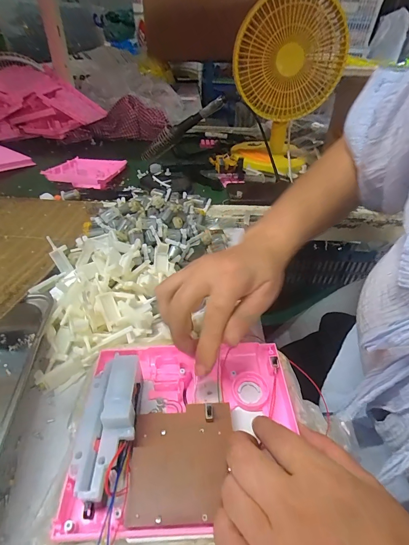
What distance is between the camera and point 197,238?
430 millimetres

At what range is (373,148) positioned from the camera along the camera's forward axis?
299 mm

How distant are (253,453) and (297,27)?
0.70 m

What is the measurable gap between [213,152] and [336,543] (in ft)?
2.52

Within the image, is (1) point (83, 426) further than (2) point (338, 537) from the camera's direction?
Yes

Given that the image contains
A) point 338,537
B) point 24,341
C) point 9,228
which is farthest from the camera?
point 9,228

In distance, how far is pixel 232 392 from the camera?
0.26 metres

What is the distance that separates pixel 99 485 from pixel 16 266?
286mm

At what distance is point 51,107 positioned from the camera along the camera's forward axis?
79.5 centimetres

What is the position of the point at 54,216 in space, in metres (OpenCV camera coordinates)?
(-0.243, -0.090, 0.478)

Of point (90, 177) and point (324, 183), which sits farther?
point (90, 177)

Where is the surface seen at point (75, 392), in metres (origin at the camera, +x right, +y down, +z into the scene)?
(-0.123, 0.114, 0.281)

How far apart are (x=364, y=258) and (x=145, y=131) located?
80.0 centimetres

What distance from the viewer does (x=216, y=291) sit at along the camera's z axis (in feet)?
0.77

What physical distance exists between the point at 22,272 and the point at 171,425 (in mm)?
261

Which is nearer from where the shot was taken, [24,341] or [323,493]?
[323,493]

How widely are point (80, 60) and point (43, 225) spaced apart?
1.18m

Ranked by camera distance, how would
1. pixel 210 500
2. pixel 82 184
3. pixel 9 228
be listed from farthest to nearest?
pixel 82 184
pixel 9 228
pixel 210 500

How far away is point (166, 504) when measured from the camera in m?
0.19

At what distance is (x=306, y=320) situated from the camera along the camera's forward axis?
74.6cm

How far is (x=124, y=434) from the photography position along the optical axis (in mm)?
205

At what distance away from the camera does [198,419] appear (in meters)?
0.23

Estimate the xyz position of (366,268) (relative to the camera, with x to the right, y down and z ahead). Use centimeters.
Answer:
(55.7, -1.2, 101.2)
